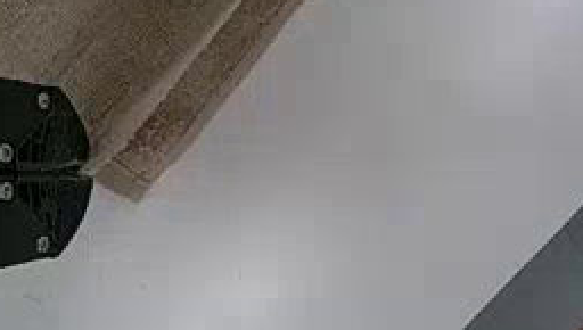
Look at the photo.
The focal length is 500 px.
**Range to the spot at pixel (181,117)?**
10.8 in

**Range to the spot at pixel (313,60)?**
11.8 in

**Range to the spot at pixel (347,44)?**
11.9 in

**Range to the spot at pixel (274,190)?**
12.3 in

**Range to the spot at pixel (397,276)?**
14.4 in

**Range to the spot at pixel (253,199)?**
12.1 in

